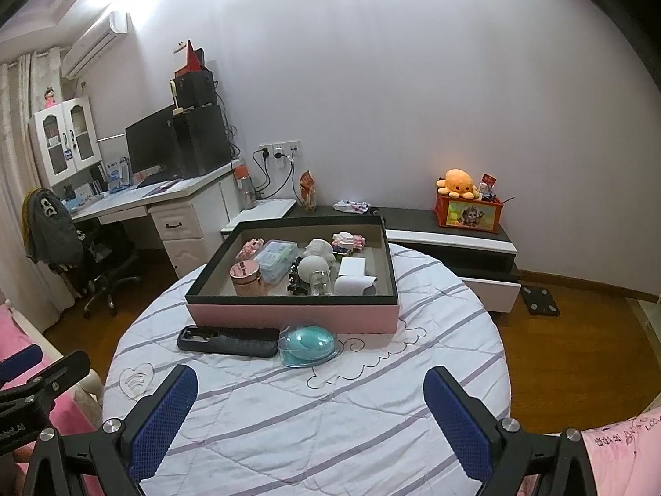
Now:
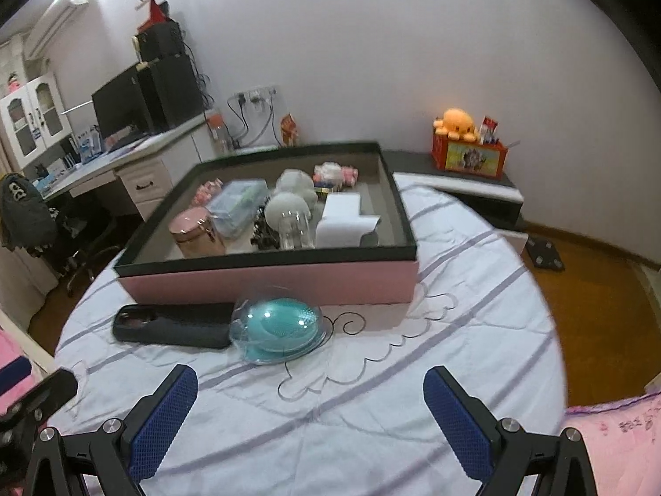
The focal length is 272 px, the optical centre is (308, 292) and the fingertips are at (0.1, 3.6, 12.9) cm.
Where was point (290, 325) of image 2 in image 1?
[318, 342]
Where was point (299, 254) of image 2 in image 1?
[322, 299]
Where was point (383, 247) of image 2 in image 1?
[378, 296]
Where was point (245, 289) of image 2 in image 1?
[286, 319]
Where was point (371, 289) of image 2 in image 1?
[369, 323]
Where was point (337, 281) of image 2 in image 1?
[347, 317]
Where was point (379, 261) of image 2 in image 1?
[375, 305]
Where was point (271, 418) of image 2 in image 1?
[302, 399]
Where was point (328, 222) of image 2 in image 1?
[342, 278]
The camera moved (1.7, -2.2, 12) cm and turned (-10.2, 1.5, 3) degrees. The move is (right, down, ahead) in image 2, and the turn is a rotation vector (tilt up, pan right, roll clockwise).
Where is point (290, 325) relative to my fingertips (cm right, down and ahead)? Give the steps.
Match in image 1: (318, 342)
Lens distortion: small
Corrected for the turn = (318, 342) rotated by (10.2, -1.5, -3) degrees = (312, 293)
Shift in y = 293 − 325 = -32 px
Pixels from centre = 293 − 292 = 1 px
Depth = (focal length × move down − pixels from centre × move ahead) / shift = (272 × (-2.2) − 1 × 12) / (-32) = (-598.4 − 12) / (-32) = -610.4 / (-32) = 19.1 cm
Right of the camera = (x − centre x) × depth / focal length = (290 − 308) × 19.1 / 272 = -1.3 cm
Down from the camera = (y − centre y) × depth / focal length = (325 − 292) × 19.1 / 272 = 2.3 cm
Offset = (right, down, depth) − fingertips = (-1.3, 2.3, 19.1) − (0.1, 3.6, 12.9) = (-1.4, -1.3, 6.2) cm
Would closing now pinch that exact spot? no
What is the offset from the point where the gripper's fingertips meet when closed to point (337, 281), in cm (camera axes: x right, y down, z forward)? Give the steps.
Match in image 1: (347, 317)
Lens distortion: small
Corrected for the turn = (347, 317) rotated by (10.2, -1.5, -3) degrees = (340, 267)
Shift in y = 267 − 281 = -14 px
Pixels from centre = 267 − 292 = -25 px
Depth = (focal length × move down − pixels from centre × move ahead) / shift = (272 × (-2.2) − (-25) × 12) / (-14) = (-598.4 − (-300)) / (-14) = -298.4 / (-14) = 21.3 cm
Right of the camera = (x − centre x) × depth / focal length = (337 − 308) × 21.3 / 272 = 2.3 cm
Down from the camera = (y − centre y) × depth / focal length = (281 − 292) × 21.3 / 272 = -0.9 cm
Offset = (right, down, depth) − fingertips = (2.3, -0.9, 21.3) − (0.1, 3.6, 12.9) = (2.2, -4.5, 8.4) cm
Would closing now pinch that exact spot? no
